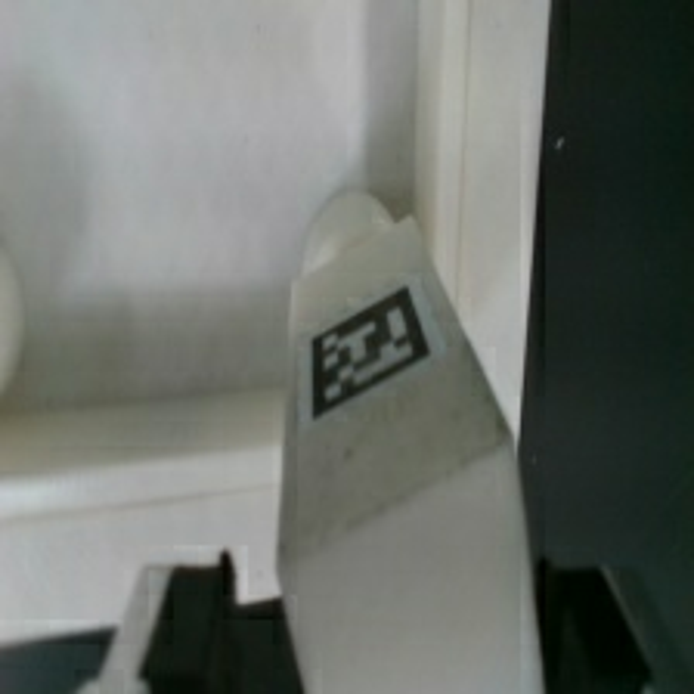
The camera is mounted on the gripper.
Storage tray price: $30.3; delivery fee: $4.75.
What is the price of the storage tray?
The storage tray costs $30.3.
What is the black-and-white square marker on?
The long pale object
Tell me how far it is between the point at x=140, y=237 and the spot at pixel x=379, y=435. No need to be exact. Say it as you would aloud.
Eleven centimetres.
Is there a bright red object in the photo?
No, nothing bright red is in view.
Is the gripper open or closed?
The gripper looks open, with its two dark fingers apart.
